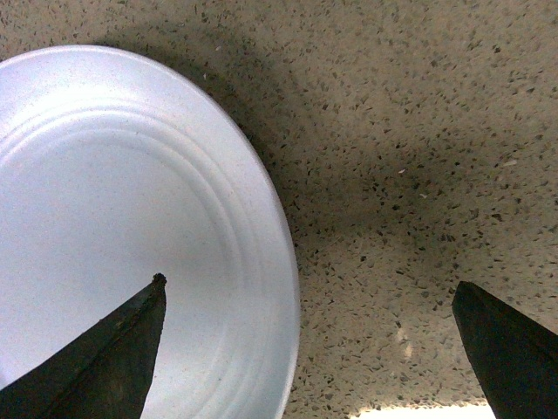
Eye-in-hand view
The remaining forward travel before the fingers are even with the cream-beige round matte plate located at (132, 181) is 7.6 centimetres.
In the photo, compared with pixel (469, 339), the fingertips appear higher.
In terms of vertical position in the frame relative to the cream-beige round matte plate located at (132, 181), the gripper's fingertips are further down.
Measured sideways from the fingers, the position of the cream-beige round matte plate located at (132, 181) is 7.9 centimetres left.
